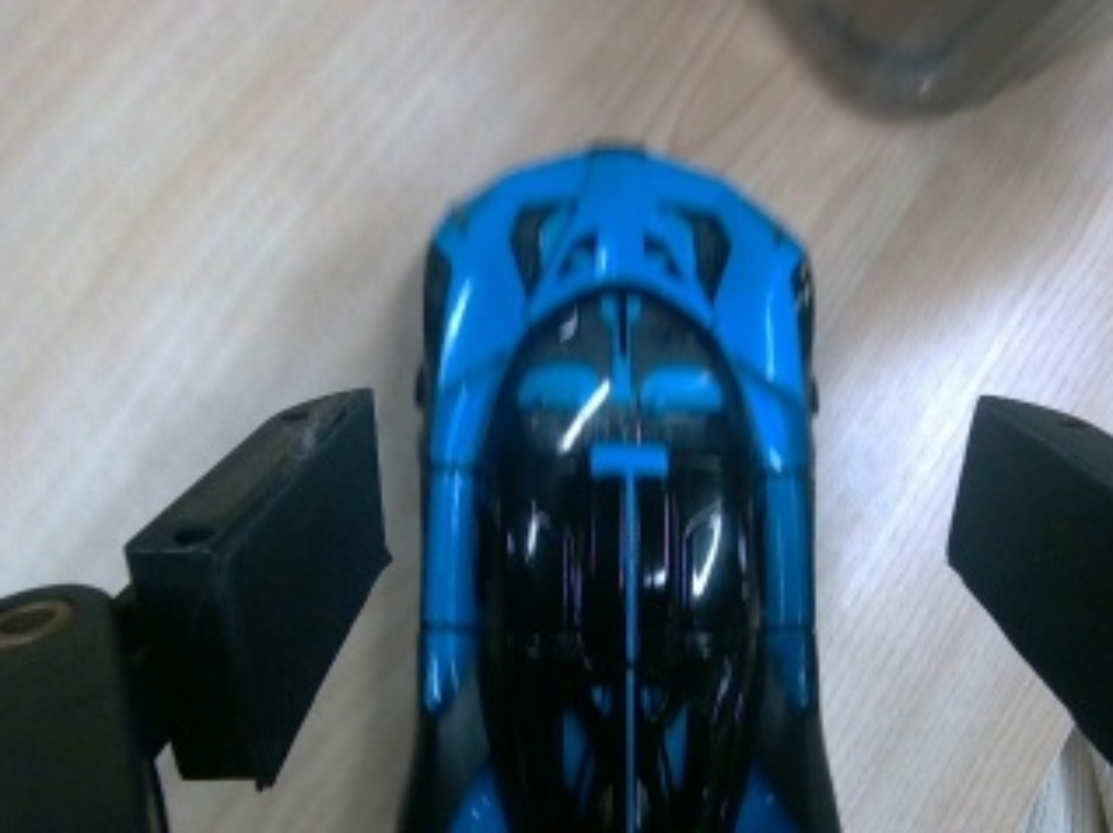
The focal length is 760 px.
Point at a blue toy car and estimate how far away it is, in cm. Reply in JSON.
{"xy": [621, 701], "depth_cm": 10.6}
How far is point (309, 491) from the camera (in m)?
0.082
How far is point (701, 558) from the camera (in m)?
0.111
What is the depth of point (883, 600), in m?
0.145
